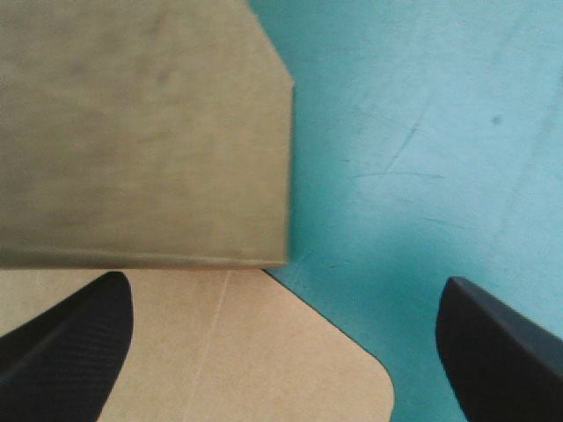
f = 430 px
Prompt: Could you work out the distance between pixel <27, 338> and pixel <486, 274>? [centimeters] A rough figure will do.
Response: About 19 centimeters

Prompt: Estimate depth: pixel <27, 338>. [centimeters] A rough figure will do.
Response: About 8 centimeters

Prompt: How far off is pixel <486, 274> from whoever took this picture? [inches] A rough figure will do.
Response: About 8 inches

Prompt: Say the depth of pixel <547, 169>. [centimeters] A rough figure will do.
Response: About 20 centimeters

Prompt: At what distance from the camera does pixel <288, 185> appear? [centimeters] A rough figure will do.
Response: About 23 centimeters

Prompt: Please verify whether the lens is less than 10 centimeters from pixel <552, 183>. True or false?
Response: False

